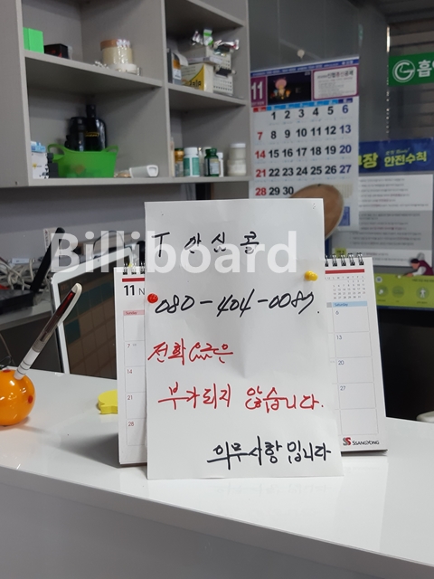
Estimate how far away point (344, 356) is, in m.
0.621
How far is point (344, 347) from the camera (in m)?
0.621
